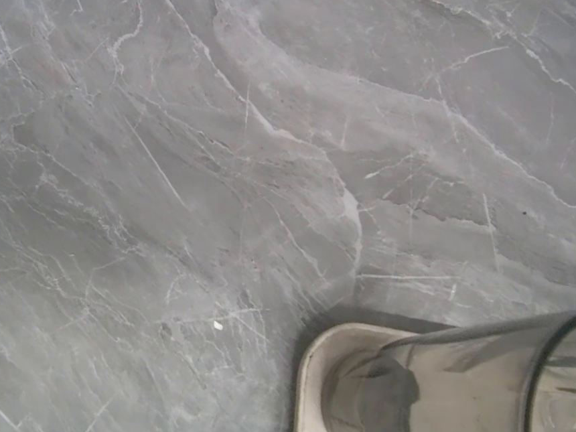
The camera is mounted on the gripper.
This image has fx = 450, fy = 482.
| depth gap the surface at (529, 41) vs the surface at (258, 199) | 0.121 meters. |
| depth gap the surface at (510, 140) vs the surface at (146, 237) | 0.124 meters. |
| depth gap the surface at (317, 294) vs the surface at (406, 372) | 0.080 meters. |
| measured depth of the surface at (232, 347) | 0.258 meters. |
